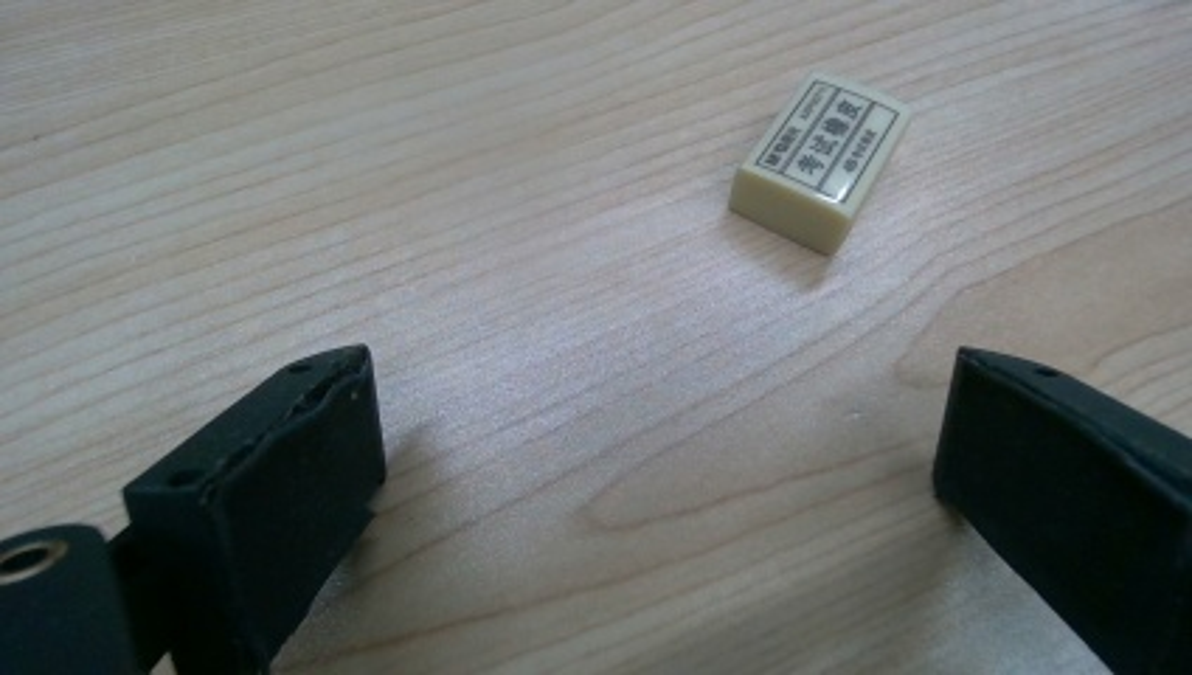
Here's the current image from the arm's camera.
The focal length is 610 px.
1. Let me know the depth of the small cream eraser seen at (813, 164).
Approximately 11cm.
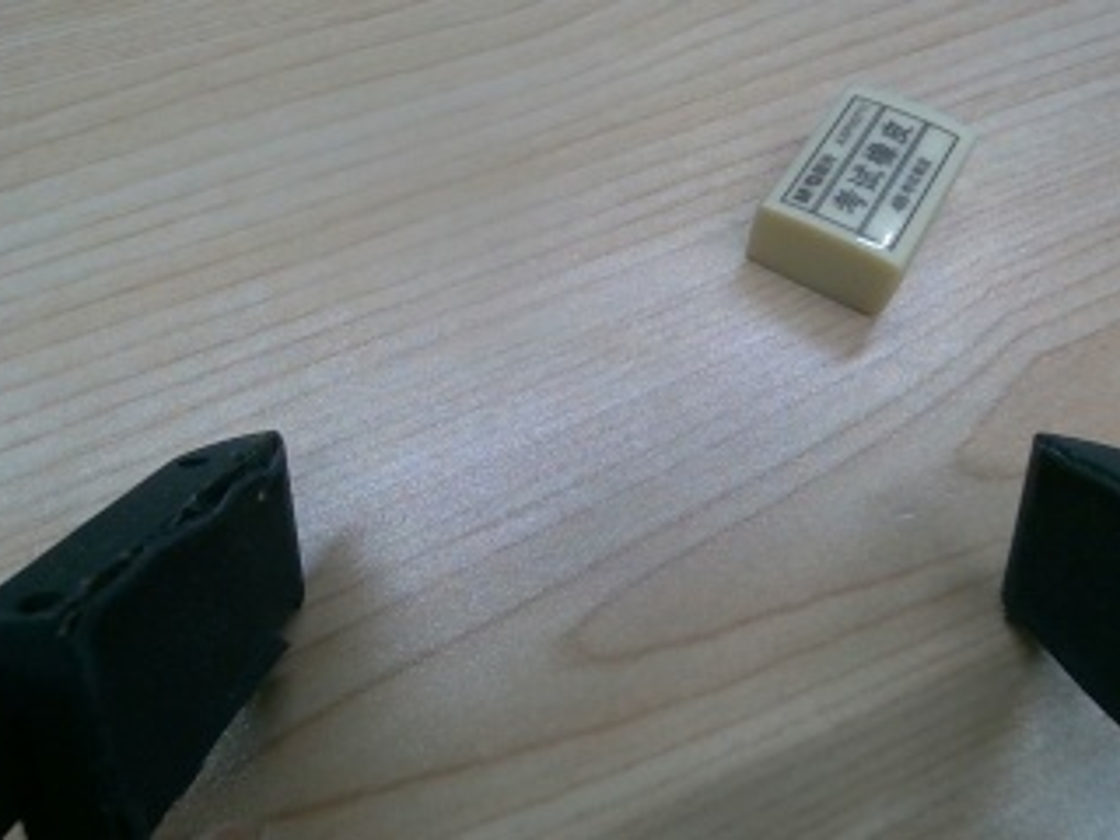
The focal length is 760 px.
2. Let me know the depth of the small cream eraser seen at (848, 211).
Approximately 11cm.
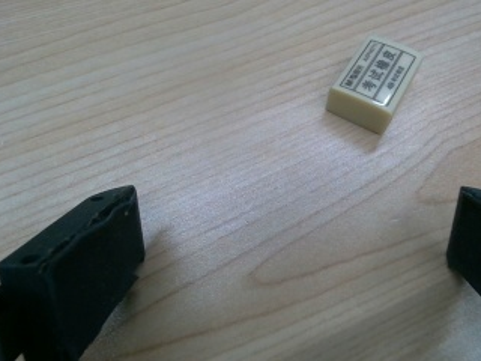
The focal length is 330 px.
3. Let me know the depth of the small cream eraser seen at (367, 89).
Approximately 11cm.
